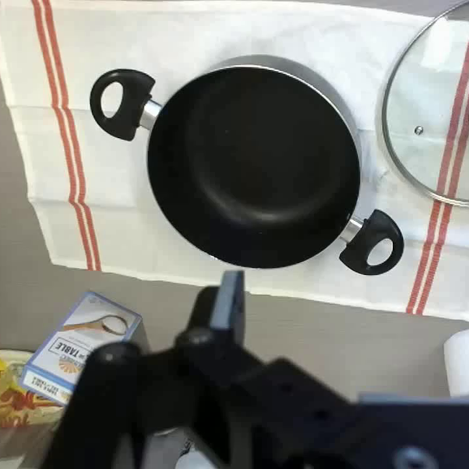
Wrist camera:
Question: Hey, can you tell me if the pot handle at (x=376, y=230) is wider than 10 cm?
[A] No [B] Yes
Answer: [A] No

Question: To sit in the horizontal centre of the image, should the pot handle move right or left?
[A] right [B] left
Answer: [B] left

